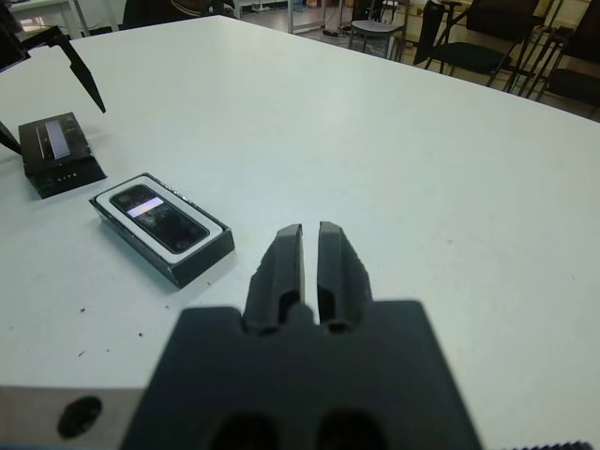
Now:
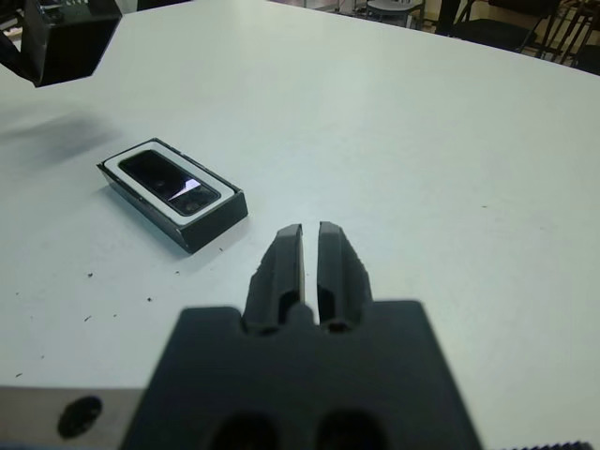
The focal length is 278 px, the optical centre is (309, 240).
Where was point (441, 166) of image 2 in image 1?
[413, 201]
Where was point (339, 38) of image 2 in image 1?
[323, 68]
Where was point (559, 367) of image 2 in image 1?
[509, 393]
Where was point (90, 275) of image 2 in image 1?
[82, 310]
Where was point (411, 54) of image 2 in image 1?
[389, 87]
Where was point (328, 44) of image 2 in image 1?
[312, 74]
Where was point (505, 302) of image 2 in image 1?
[465, 333]
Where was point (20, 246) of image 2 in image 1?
[12, 279]
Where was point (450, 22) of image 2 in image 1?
[430, 45]
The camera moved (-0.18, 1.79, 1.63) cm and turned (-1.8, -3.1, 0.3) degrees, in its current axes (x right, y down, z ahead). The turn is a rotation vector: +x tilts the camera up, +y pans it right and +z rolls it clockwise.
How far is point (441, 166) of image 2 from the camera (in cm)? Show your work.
Same point in image 1: (413, 201)
Lens distortion: small
Without the rotation = (413, 201) rotated by (1.8, 3.1, -0.3) degrees = (431, 190)
Disparity in y = 190 - 166 = 24 px
Pixels from centre = 190 - 240 = -50 px
Depth = (focal length * move down - pixels from centre * move ahead) / disparity = (278 * 1.79 - (-50) * 1.63) / 24 = (497.62 - (-81.5)) / 24 = 579.12 / 24 = 24.1 cm
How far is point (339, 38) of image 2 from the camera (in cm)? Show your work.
Same point in image 1: (323, 68)
Lens distortion: small
Without the rotation = (323, 68) rotated by (1.8, 3.1, -0.3) degrees = (338, 55)
Disparity in y = 55 - 38 = 17 px
Pixels from centre = 55 - 240 = -185 px
Depth = (focal length * move down - pixels from centre * move ahead) / disparity = (278 * 1.79 - (-185) * 1.63) / 17 = (497.62 - (-301.55)) / 17 = 799.17 / 17 = 47.0 cm
